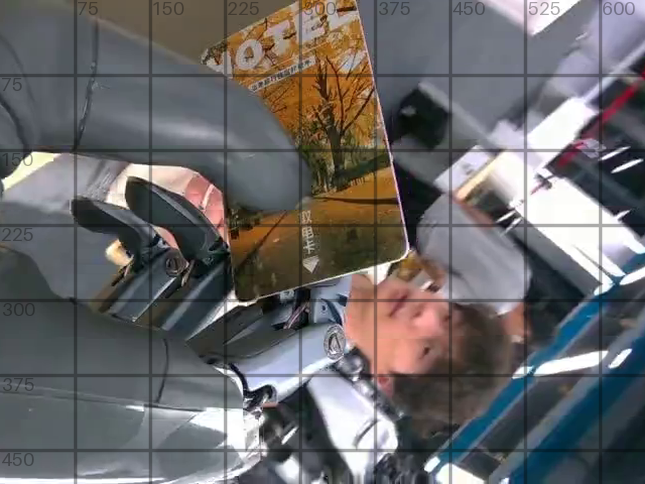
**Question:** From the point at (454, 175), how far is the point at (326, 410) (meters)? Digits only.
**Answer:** 1.63

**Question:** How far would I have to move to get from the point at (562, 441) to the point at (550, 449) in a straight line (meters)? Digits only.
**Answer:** 0.11

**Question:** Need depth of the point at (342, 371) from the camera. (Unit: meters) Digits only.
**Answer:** 1.91

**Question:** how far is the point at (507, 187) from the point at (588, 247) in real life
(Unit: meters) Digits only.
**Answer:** 2.97

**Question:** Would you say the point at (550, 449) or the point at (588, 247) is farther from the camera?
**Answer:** point at (588, 247)

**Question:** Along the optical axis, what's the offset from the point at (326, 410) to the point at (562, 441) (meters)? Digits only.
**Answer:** 1.45

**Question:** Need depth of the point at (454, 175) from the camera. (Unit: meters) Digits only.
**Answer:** 2.67

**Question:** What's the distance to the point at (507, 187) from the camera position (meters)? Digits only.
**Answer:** 2.87

